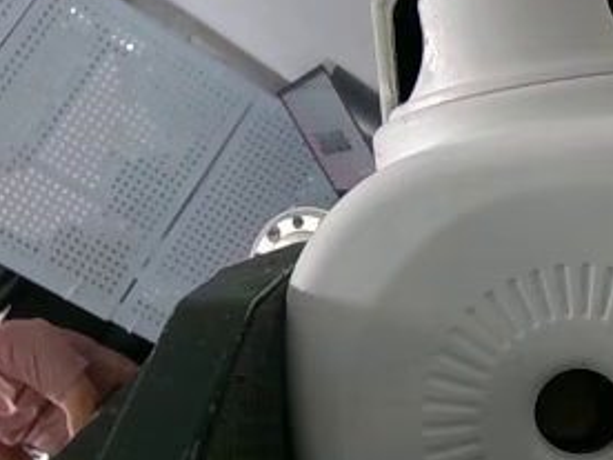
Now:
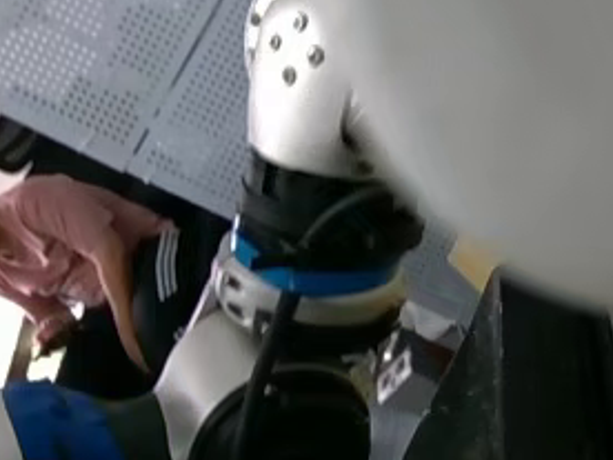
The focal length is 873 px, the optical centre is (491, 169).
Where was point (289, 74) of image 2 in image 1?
hidden
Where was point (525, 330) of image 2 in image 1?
on the gripper
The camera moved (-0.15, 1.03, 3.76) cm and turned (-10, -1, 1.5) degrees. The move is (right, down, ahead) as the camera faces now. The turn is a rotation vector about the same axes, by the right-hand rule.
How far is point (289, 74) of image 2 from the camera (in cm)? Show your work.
Match in image 1: hidden, so can't triangulate
Estimated depth ≈ 28.0 cm
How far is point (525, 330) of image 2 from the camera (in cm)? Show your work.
Match in image 1: it moves with the camera, so can't triangulate
Estimated depth ≈ 7.2 cm
